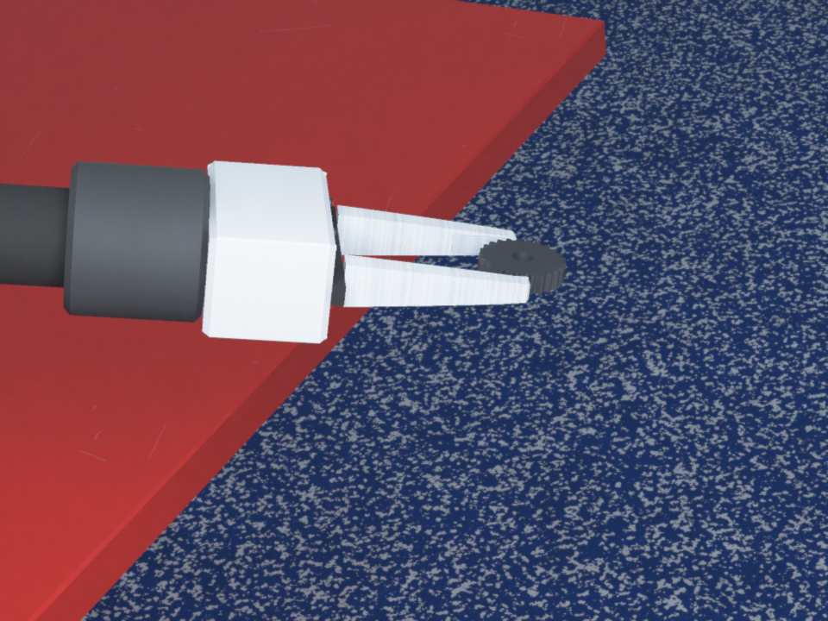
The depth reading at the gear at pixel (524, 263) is 1.10 m.
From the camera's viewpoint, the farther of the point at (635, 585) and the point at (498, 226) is the point at (498, 226).
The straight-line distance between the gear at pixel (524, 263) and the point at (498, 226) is 1.89 m.
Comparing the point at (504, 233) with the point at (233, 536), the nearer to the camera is the point at (504, 233).
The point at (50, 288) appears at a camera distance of 1.49 m.
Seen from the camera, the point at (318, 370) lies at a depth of 2.74 m.
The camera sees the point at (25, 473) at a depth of 1.32 m.
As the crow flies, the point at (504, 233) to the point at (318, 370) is 1.62 m.
